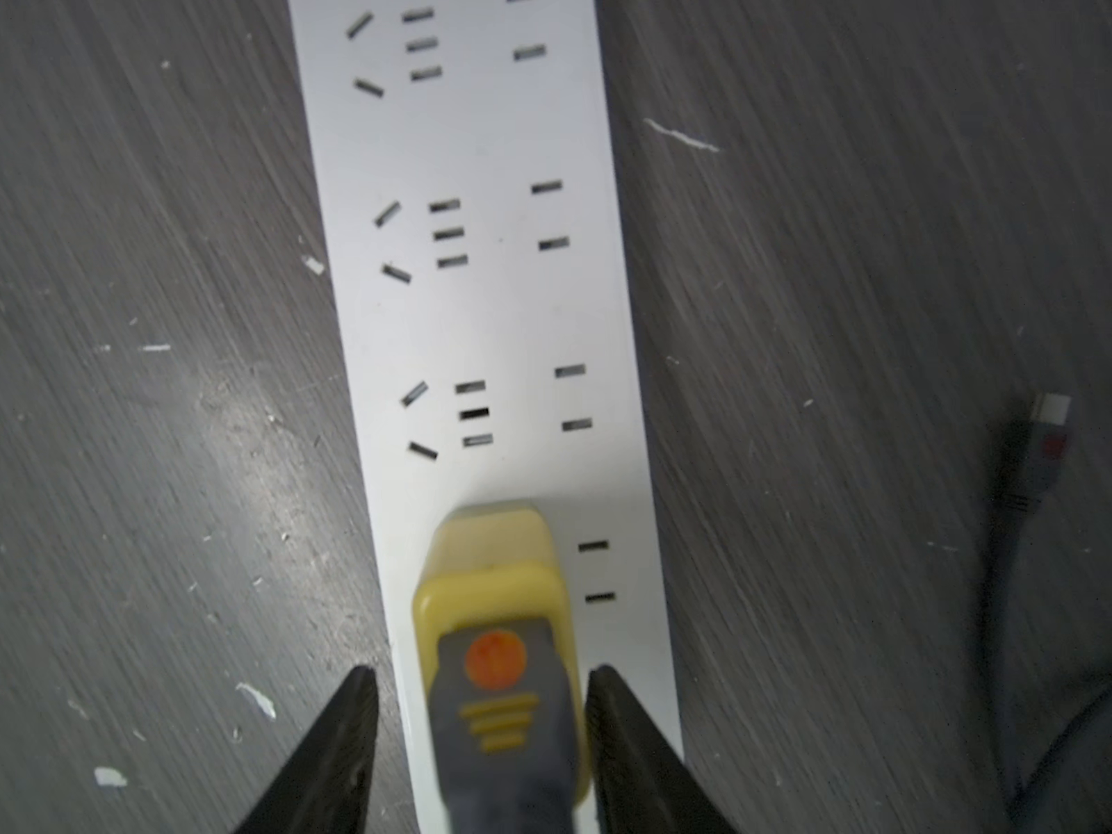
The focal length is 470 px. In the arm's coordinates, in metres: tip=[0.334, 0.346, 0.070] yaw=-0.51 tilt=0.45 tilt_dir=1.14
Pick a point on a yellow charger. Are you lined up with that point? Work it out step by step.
Yellow charger: at (491, 570)
Going straight down, the gripper lands at: (500, 589)
Offset right in the picture ≈ 0.000 m
Offset up in the picture ≈ 0.029 m
Picture right, in the arm's axes = (cos(yaw), sin(yaw)) = (cos(-0.51), sin(-0.51)) = (0.873, -0.488)
Picture up, in the arm's axes = (-sin(yaw), cos(yaw)) = (0.488, 0.873)
Move = offset right × picture right + offset up × picture up = 0.000 × (0.873, -0.488) + 0.029 × (0.488, 0.873) = (0.014, 0.025) m
Goal = tip + move = (0.334, 0.346) + (0.014, 0.025) = (0.348, 0.371) m
Length of the move = √(0.014² + 0.025²) = 0.029 m
Lined up (within 0.02 m)? 0.029 ≥ 0.02, so no
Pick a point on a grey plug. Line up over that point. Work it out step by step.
Grey plug: at (502, 716)
Going straight down, the gripper lands at: (500, 589)
Offset right in the picture ≈ 0.002 m
Offset up in the picture ≈ 0.014 m (measured parallel to the ground, though from here the point appears below the landing spot)
Picture right, in the arm's axes = (cos(yaw), sin(yaw)) = (cos(-0.51), sin(-0.51)) = (0.873, -0.488)
Picture up, in the arm's axes = (-sin(yaw), cos(yaw)) = (0.488, 0.873)
Move = offset right × picture right + offset up × picture up = 0.002 × (0.873, -0.488) + 0.014 × (0.488, 0.873) = (0.009, 0.011) m
Goal = tip + move = (0.334, 0.346) + (0.009, 0.011) = (0.343, 0.357) m
Length of the move = √(0.009² + 0.011²) = 0.014 m
Lined up to begin with (within 0.02 m)? 0.014 < 0.02, so yes
